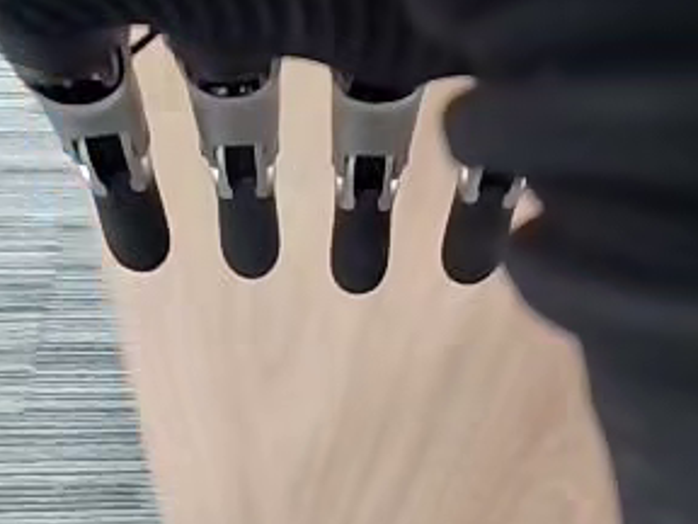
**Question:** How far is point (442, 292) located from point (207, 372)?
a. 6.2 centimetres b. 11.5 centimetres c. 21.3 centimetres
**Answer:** b. 11.5 centimetres

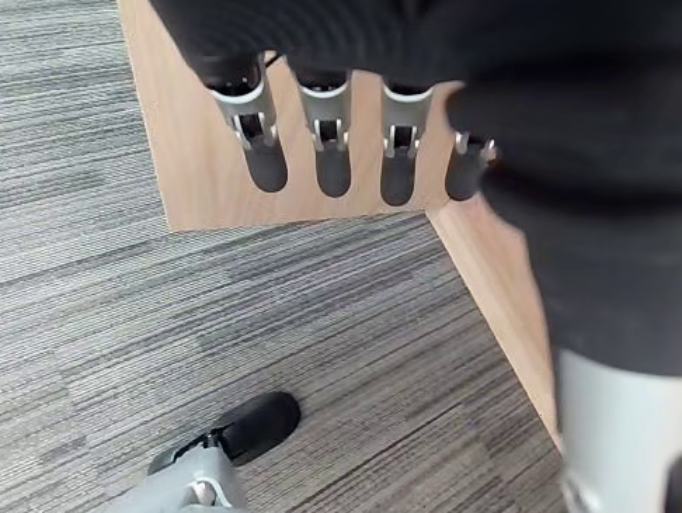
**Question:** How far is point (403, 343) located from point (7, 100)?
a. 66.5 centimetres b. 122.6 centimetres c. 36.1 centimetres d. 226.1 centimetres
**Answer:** a. 66.5 centimetres

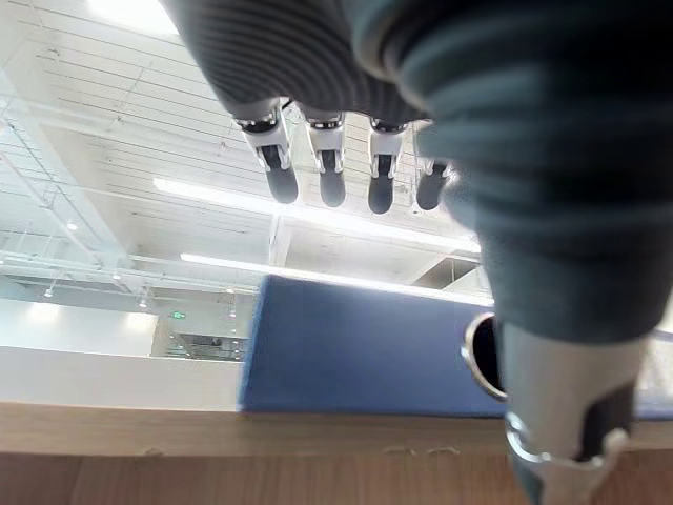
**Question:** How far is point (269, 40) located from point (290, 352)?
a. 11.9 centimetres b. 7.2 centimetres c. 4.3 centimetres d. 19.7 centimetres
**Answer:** a. 11.9 centimetres

